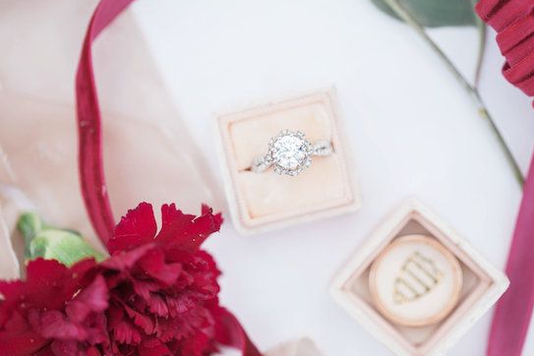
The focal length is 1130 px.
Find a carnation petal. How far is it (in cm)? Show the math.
Pixel: (187, 227)
Edge pixels: (157, 234), (220, 223)
Apparent size = sqrt((220 - 157)^2 + (234 - 223)^2) = 64 px
Actual size: about 1.5 cm
Distance = focal length * actual size / apparent size = 1130 * 1.5 / 64 = 26.5 cm
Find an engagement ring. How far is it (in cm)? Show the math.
Pixel: (290, 153)
Edge pixels: (252, 163), (330, 143)
Apparent size = sqrt((330 - 252)^2 + (163 - 143)^2) = 81 px
Actual size: about 2.3 cm
Distance = focal length * actual size / apparent size = 1130 * 2.3 / 81 = 32.1 cm
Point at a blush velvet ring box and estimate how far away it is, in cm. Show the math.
Pixel: (285, 189)
Edge pixels: (231, 214), (337, 115)
Apparent size = sqrt((337 - 231)^2 + (214 - 115)^2) = 145 px
Actual size: about 4.2 cm
Distance = focal length * actual size / apparent size = 1130 * 4.2 / 145 = 32.7 cm
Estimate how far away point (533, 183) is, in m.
0.332
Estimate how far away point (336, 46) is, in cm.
33.7
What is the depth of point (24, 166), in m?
0.334
